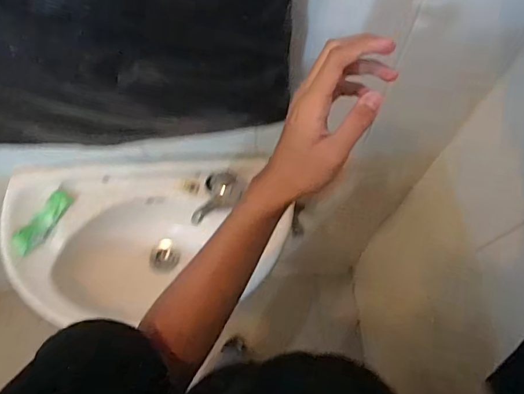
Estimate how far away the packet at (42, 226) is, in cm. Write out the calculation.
Opposite edges: (71, 193), (13, 254)
Physical size ≈ 15.3 cm
Apparent size = √((71 − 13)² + (254 − 193)²) = 84 px
Focal length ≈ 400 px
Distance from the camera = focal length × physical size / apparent size = 400 × 15.3 / 84 = 72.9 cm
